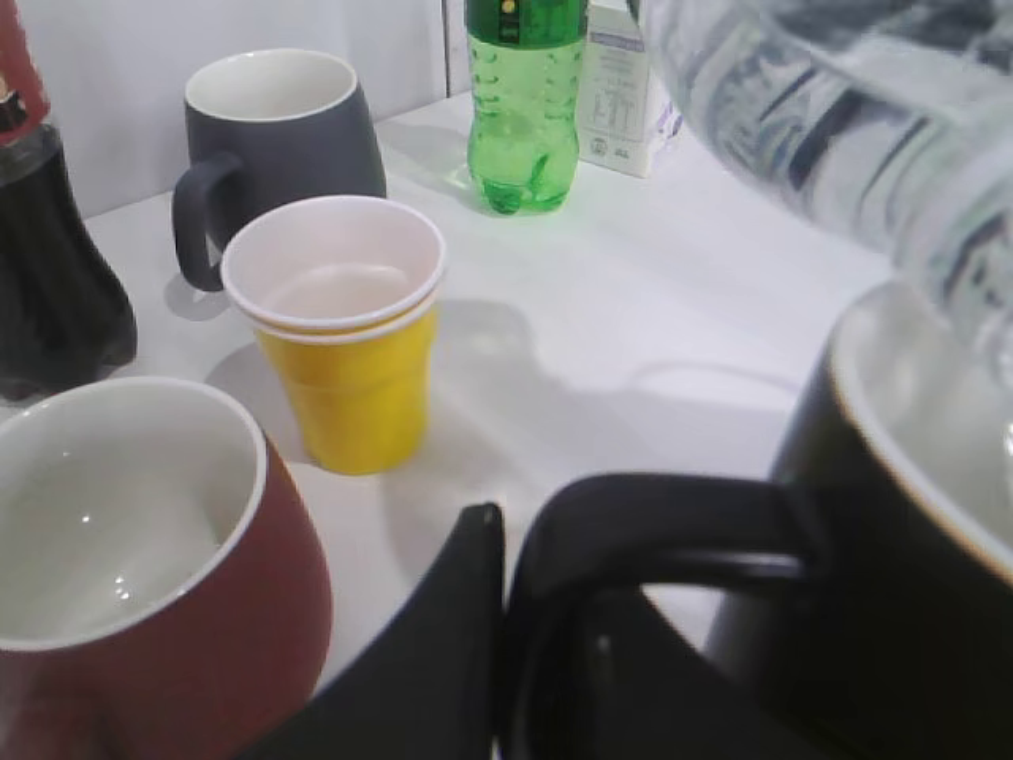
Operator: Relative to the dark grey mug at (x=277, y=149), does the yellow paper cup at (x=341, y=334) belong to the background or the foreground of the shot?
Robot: the foreground
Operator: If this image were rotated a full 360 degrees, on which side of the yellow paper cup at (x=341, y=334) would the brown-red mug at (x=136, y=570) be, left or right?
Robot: left
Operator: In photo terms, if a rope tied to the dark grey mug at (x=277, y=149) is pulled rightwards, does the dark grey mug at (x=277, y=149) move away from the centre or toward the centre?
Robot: toward the centre
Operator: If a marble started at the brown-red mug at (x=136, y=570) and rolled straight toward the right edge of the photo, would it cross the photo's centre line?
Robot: yes
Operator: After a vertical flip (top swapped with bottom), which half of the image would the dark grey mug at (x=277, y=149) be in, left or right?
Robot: left
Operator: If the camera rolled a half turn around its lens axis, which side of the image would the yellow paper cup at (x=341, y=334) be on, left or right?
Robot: right
